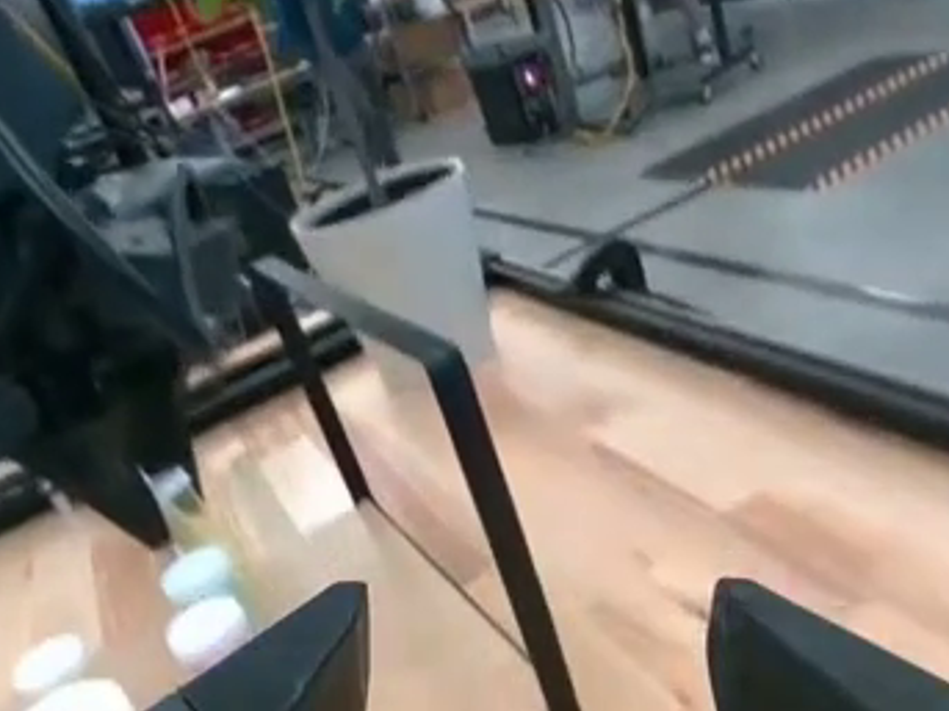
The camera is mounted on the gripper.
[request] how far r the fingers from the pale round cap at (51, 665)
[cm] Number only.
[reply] 25.8
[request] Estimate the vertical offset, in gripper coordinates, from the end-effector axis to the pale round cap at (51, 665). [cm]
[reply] down by 12.0
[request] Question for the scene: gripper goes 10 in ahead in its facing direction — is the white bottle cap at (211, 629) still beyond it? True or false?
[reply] false
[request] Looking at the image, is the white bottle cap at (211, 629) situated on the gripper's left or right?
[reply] left
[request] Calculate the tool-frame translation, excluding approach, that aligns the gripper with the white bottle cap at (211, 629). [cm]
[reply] left by 9.2 / down by 10.3
